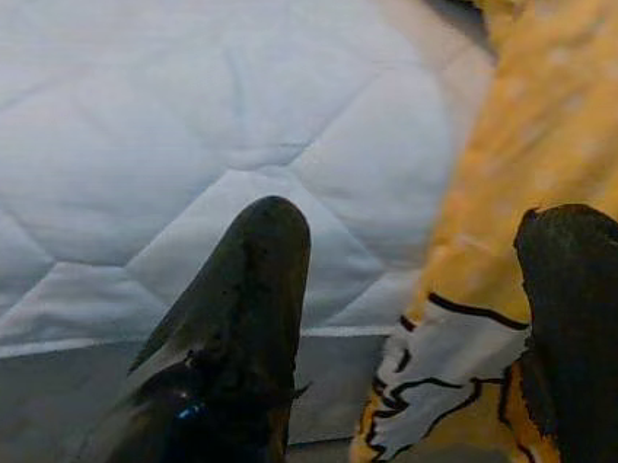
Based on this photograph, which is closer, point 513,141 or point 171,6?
point 513,141

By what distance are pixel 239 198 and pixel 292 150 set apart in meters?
0.041

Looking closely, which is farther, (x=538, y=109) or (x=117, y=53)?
(x=117, y=53)

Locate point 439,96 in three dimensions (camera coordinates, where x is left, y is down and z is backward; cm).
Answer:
(-7.9, -8.1, -35.0)

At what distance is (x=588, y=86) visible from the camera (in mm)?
298

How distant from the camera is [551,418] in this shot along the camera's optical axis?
8.1 cm

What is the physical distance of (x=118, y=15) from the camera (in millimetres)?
413

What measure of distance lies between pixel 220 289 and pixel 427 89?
304 millimetres

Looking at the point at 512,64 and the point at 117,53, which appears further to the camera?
the point at 117,53

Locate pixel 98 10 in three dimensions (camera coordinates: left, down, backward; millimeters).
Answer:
(146, -154, -419)

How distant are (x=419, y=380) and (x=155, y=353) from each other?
337 mm

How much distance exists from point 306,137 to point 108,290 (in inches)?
5.60

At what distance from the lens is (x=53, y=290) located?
1.161ft

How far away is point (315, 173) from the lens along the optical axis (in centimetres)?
34.7

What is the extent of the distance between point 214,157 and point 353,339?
14.9 cm

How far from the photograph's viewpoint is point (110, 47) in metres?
0.393

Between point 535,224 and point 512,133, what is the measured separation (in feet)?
0.760

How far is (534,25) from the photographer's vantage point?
0.302 meters

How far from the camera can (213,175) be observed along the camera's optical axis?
1.141 feet

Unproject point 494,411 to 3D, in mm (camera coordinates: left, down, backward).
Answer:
(-139, 134, -443)

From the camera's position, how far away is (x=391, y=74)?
361mm
